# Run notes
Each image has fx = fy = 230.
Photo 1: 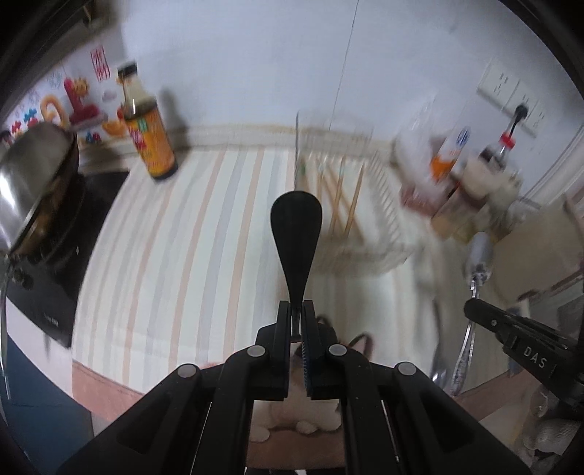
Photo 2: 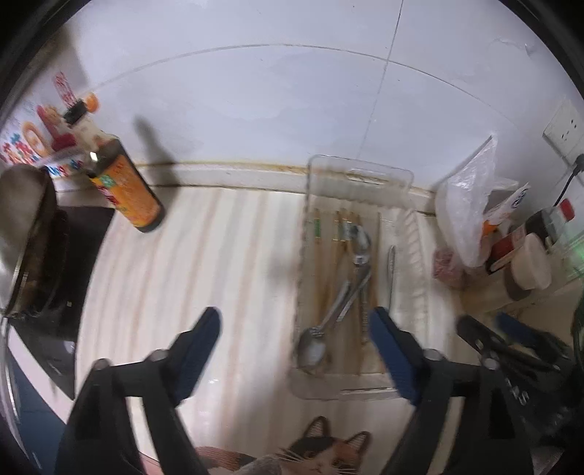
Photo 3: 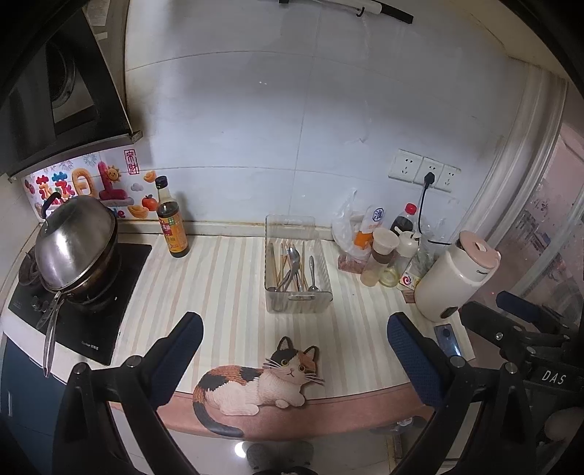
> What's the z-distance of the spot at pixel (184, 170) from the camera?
0.52 metres.
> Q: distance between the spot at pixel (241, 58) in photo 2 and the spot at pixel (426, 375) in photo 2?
0.28 metres.
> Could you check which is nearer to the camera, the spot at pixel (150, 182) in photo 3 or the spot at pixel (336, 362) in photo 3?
The spot at pixel (336, 362) in photo 3.
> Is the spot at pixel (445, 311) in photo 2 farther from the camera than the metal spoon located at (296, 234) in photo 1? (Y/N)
Y.
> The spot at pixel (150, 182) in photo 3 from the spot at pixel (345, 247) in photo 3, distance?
0.58 metres.
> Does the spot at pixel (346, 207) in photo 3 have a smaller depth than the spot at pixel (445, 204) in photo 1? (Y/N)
N.
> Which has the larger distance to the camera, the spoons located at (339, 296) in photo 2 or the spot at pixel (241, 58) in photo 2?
The spoons located at (339, 296) in photo 2.
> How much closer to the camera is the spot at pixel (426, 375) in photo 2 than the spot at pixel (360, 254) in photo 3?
0.55 metres.
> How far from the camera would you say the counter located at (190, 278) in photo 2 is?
0.29 metres.
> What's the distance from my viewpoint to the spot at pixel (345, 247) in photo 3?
0.57 metres.
